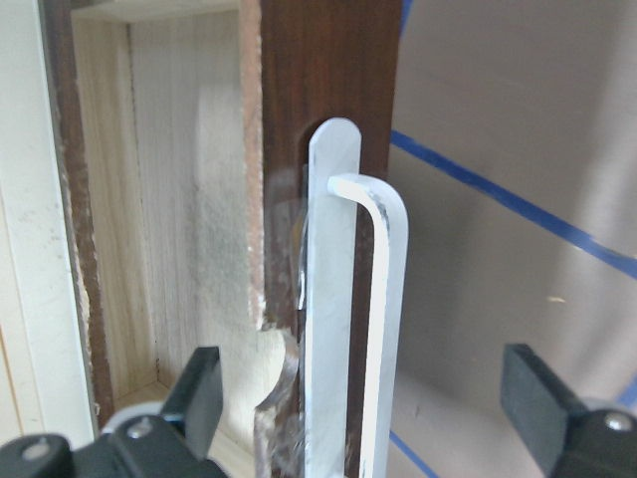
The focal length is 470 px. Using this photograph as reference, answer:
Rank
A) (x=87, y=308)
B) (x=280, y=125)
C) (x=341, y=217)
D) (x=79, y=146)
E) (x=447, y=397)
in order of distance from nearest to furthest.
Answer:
(x=280, y=125), (x=341, y=217), (x=79, y=146), (x=87, y=308), (x=447, y=397)

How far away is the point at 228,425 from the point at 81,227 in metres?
0.182

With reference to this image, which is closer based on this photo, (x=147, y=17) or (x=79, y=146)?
(x=79, y=146)

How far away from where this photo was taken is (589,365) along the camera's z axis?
0.899 ft

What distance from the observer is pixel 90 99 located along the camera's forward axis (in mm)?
308

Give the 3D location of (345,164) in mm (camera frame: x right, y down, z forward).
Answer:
(7, -27, 176)

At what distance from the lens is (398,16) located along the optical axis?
0.186 m

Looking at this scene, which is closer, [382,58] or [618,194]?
[382,58]

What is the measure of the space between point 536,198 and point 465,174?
0.160ft

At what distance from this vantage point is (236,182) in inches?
10.82

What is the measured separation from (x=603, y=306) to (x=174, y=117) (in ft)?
0.941

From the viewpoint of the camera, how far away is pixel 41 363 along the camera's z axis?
27.1 centimetres

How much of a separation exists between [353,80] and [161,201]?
22.1 centimetres

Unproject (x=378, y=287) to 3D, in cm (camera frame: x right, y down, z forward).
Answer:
(1.9, 1.8, 17.0)

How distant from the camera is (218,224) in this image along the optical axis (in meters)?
0.300

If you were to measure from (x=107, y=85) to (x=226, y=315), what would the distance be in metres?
0.177

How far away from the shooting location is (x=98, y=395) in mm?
294

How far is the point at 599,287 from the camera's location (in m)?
0.260

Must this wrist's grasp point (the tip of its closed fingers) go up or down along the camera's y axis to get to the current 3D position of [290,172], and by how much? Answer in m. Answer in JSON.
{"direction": "up", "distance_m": 0.061}

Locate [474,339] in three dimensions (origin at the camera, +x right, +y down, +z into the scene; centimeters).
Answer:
(10.4, 7.2, 32.7)

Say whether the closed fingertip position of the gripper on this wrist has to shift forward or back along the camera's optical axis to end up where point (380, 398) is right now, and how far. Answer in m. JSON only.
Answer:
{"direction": "forward", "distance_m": 0.029}

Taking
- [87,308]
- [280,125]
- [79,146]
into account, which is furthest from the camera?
[87,308]

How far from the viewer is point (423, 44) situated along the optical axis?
1.005 feet

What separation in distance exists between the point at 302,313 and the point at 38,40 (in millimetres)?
181

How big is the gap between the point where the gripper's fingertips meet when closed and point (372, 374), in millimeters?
30

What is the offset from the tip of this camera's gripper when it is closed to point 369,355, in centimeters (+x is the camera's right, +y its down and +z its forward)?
(0.5, 0.7, 2.3)

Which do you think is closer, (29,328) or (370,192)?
(370,192)
